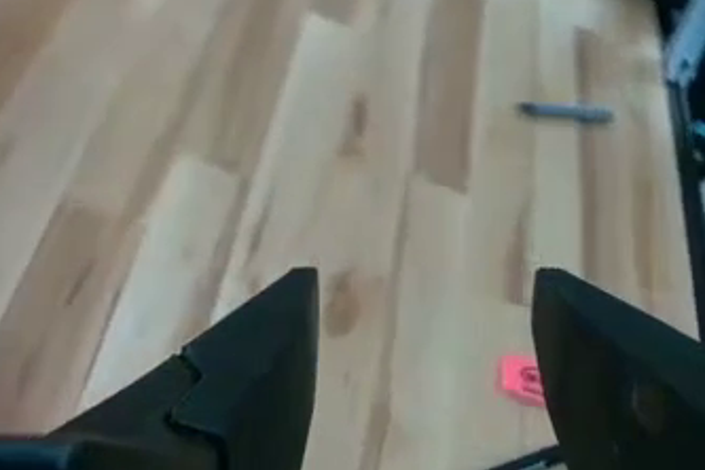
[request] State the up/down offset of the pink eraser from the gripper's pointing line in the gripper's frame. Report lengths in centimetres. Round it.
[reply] 18 cm down
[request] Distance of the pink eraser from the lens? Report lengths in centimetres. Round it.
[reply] about 39 cm
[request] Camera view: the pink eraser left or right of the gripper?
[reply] right
